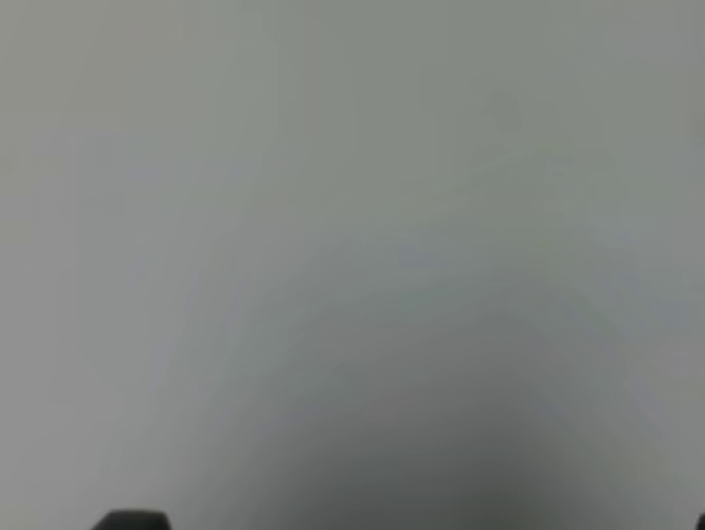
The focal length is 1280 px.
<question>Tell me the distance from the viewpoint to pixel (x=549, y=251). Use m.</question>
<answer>About 0.405m.</answer>
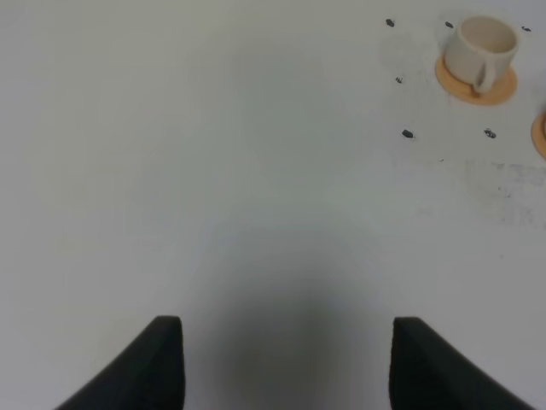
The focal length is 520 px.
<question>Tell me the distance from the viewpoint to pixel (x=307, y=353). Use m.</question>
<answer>About 0.339m.</answer>
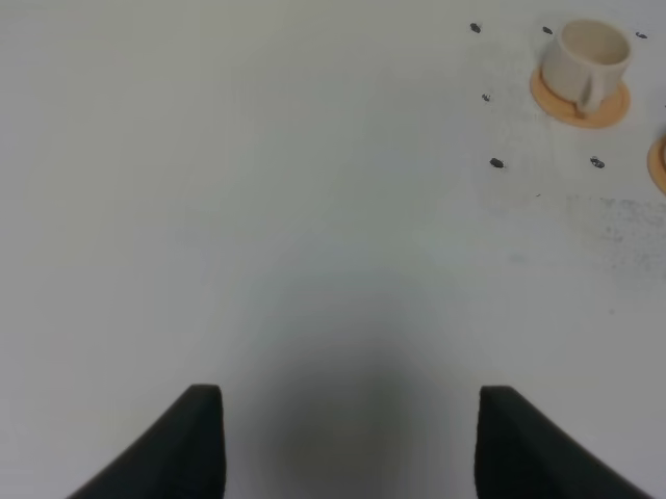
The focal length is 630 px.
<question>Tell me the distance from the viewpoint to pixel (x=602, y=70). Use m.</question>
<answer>About 0.456m.</answer>
